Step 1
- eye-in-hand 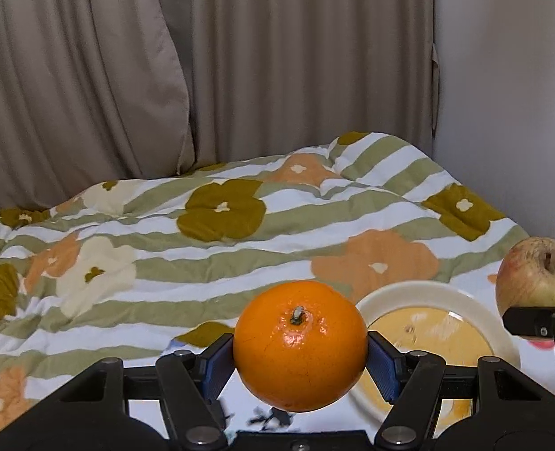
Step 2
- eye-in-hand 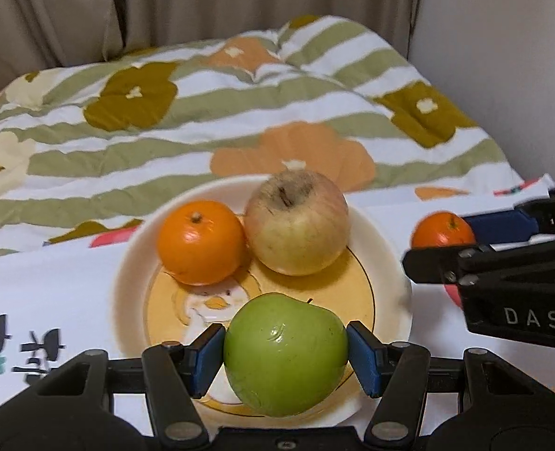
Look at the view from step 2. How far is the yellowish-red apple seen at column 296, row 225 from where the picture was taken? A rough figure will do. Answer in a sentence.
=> The distance between the camera and the yellowish-red apple seen at column 296, row 225 comes out to 21 cm.
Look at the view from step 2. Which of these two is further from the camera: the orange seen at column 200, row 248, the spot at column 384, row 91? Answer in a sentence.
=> Looking at the orange seen at column 200, row 248 and the spot at column 384, row 91, the one further back is the spot at column 384, row 91.
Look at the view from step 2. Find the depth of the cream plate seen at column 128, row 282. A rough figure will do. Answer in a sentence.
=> Measured from the camera, the cream plate seen at column 128, row 282 is 22 cm away.
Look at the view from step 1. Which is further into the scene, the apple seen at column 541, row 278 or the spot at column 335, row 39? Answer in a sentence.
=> Depth comparison of the apple seen at column 541, row 278 and the spot at column 335, row 39: the farther is the spot at column 335, row 39.
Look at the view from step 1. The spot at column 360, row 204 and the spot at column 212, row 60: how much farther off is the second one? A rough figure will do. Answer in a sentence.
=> Taking the spot at column 360, row 204 as the reference, the spot at column 212, row 60 is farther away by 22 cm.
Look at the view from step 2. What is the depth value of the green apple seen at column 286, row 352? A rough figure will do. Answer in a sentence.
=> From the lens, the green apple seen at column 286, row 352 is about 12 cm away.
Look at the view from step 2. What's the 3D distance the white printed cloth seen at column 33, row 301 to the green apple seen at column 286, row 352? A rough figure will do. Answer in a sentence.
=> The distance from the white printed cloth seen at column 33, row 301 to the green apple seen at column 286, row 352 is 24 cm.
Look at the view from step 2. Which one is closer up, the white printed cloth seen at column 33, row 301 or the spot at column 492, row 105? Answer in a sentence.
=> Between the white printed cloth seen at column 33, row 301 and the spot at column 492, row 105, the one that comes first in depth is the white printed cloth seen at column 33, row 301.
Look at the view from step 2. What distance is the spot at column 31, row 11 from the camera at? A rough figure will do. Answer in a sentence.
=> The spot at column 31, row 11 is at a depth of 79 cm.
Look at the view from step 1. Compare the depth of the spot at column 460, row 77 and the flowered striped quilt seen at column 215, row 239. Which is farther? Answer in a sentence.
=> Looking at the spot at column 460, row 77 and the flowered striped quilt seen at column 215, row 239, the one further back is the spot at column 460, row 77.
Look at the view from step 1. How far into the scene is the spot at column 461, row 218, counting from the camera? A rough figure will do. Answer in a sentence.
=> The estimated depth of the spot at column 461, row 218 from the camera is 82 cm.
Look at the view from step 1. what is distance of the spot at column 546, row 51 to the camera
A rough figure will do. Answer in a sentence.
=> The spot at column 546, row 51 is at a depth of 64 cm.
